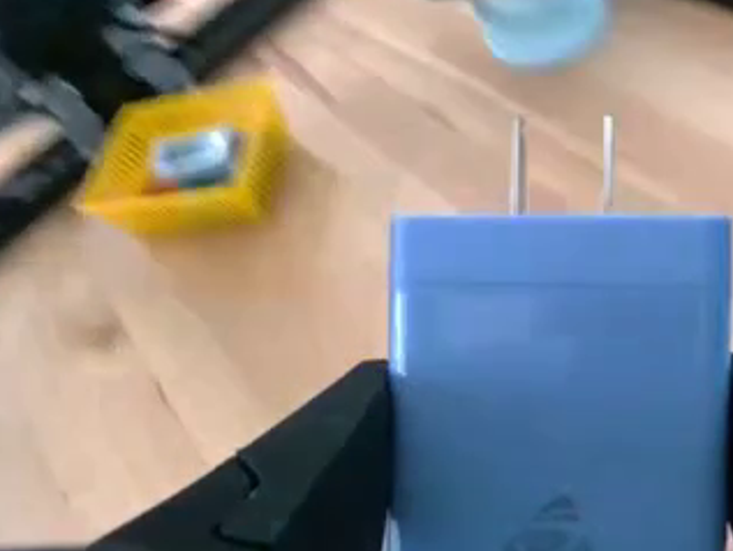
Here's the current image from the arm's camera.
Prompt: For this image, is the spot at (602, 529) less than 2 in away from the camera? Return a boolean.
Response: False

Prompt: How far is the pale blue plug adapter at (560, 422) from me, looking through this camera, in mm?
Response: 89 mm

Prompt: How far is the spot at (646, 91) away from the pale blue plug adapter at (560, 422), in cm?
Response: 47.6 cm

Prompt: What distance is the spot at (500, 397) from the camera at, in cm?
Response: 9.2 cm

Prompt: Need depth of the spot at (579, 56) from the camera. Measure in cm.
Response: 55.7 cm

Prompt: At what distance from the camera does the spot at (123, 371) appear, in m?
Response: 0.593 m

